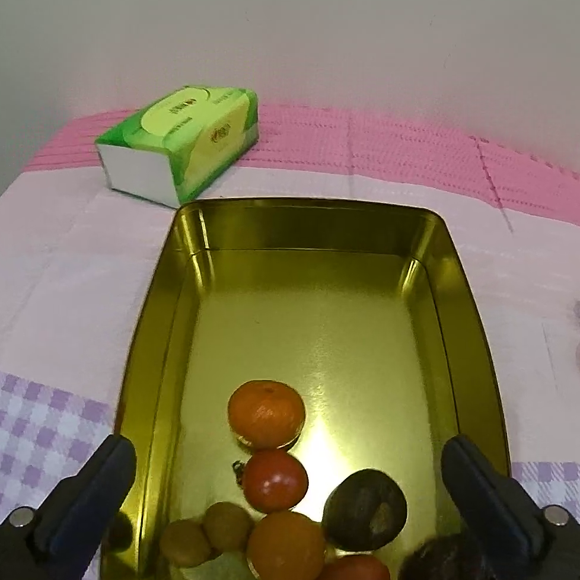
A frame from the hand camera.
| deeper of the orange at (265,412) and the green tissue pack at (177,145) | green tissue pack |
